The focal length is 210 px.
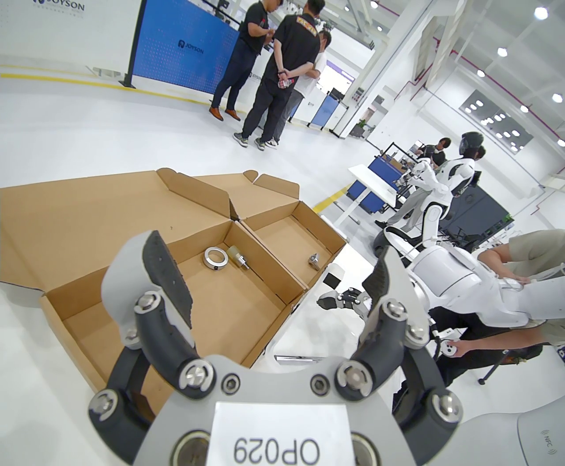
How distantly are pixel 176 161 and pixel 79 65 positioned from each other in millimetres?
1505

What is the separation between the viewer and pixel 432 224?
2191 mm

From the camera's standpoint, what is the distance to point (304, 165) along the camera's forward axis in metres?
3.468

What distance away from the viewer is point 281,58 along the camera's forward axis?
215.8 cm

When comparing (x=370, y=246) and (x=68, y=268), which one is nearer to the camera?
(x=68, y=268)

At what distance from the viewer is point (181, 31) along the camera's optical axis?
7.427 ft

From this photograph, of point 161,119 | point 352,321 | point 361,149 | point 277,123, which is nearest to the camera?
point 352,321

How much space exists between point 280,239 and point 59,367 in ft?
1.613

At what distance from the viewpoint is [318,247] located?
0.687 m

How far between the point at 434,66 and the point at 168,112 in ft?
20.635

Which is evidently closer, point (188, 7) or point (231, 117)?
point (188, 7)

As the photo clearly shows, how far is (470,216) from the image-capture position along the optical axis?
426.5cm

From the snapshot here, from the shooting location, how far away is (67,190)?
358mm

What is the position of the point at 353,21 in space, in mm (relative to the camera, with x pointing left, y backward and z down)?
(-1823, -4491, -4949)

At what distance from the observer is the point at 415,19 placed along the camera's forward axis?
12.299ft

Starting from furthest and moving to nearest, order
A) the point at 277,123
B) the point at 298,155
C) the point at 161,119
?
the point at 298,155 → the point at 277,123 → the point at 161,119

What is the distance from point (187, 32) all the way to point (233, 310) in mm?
3315

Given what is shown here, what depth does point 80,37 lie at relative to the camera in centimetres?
168.0

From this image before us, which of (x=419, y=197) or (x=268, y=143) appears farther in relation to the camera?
(x=268, y=143)

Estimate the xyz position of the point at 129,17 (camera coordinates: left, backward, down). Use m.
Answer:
(1.413, -1.841, -2.144)

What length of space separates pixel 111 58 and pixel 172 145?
1.265 m

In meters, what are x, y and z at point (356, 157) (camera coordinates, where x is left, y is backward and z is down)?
(-2.197, -5.567, -2.118)

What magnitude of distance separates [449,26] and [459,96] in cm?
210.5
